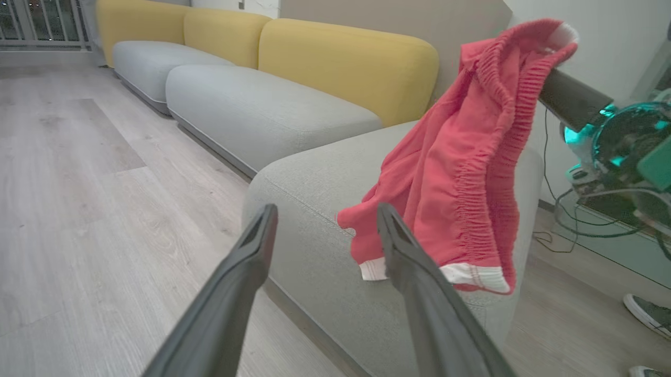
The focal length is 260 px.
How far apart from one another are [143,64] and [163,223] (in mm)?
1273

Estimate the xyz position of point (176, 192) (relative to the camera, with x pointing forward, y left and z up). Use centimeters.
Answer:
(96.5, 59.8, -5.1)

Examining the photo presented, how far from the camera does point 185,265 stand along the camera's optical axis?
2.298 ft

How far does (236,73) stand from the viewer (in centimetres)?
133.5

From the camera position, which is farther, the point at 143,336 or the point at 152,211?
the point at 152,211

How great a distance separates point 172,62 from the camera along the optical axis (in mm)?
1441

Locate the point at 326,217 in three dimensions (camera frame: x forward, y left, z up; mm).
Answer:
(464, 13, -68)

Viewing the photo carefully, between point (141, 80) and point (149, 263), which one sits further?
point (141, 80)

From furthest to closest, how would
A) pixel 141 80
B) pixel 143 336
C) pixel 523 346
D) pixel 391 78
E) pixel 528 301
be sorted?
1. pixel 141 80
2. pixel 391 78
3. pixel 528 301
4. pixel 523 346
5. pixel 143 336

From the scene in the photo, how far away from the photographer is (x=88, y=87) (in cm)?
185.9

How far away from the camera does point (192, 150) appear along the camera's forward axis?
1.263 meters

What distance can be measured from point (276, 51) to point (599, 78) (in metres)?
1.625

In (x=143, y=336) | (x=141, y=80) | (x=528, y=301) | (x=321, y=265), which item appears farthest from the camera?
(x=141, y=80)

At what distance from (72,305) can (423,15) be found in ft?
5.310

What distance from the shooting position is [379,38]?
116.9cm

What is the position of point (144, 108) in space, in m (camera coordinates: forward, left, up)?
(1.642, 1.239, 0.465)

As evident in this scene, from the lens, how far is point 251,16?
67.14 inches

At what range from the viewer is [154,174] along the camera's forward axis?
1042mm

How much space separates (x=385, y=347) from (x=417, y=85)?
3.449 feet

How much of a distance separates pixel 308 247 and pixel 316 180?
0.460ft

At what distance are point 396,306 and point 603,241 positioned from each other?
1.266 meters

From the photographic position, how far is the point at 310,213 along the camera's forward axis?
47.8 centimetres
